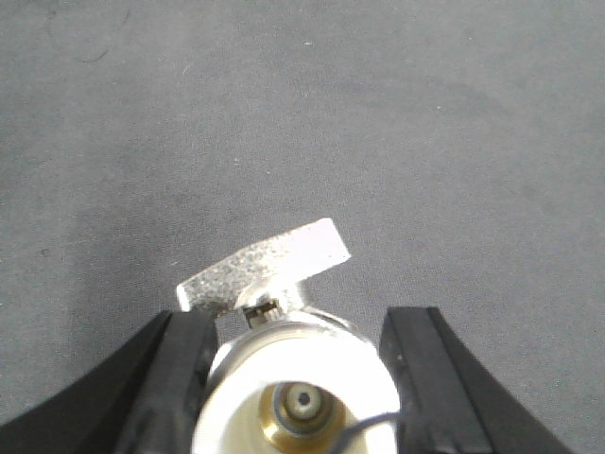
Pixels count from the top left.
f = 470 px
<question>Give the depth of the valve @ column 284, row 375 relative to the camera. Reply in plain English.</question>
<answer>I'd estimate 9.6 cm.</answer>
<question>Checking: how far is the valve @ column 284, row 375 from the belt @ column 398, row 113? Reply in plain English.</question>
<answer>They're about 45.7 cm apart.</answer>
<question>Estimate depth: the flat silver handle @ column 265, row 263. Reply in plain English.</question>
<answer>The depth is 13.2 cm.</answer>
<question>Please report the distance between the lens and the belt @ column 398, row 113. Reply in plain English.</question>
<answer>It's about 51.6 cm away.</answer>
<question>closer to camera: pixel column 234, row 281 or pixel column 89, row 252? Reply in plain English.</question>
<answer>Pixel column 234, row 281 is in front.</answer>
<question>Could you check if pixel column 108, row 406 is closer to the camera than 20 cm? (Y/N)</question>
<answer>Y.</answer>
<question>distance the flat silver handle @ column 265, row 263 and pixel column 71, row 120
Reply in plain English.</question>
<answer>46.4 cm or so.</answer>
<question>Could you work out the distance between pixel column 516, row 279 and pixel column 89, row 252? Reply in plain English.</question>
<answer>Just about 40.7 cm.</answer>
